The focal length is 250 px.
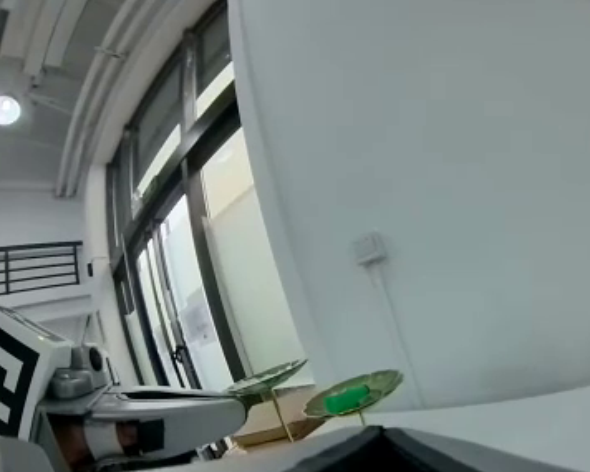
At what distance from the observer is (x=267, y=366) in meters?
1.49

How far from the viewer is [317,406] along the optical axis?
16.09 inches

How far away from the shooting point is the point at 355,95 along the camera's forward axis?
852mm

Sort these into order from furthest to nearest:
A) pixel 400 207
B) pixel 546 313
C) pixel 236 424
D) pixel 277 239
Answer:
pixel 277 239 → pixel 400 207 → pixel 546 313 → pixel 236 424

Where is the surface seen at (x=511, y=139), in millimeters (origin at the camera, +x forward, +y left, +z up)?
(520, -542, 303)

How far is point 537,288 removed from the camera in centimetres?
42.6

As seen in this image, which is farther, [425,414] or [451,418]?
[425,414]

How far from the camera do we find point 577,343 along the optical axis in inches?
12.75

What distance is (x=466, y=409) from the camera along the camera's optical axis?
0.40 m

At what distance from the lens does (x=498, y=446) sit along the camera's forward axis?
9.29 inches

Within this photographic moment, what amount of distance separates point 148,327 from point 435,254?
3.13m

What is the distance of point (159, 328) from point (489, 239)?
9.578 feet

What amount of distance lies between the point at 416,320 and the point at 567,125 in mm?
714

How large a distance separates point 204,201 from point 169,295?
0.93 m

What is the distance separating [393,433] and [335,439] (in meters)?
0.03

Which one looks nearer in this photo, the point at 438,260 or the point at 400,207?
the point at 438,260

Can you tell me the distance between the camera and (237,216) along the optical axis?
68.33 inches

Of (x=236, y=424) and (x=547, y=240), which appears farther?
(x=547, y=240)

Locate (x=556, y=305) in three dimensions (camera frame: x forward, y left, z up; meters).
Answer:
(0.386, -0.636, -0.134)

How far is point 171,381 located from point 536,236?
314.2 centimetres

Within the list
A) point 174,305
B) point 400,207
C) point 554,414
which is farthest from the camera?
point 174,305

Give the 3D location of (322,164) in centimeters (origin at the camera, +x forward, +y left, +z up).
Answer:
(90.5, -8.8, 25.1)

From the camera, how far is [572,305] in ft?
1.17
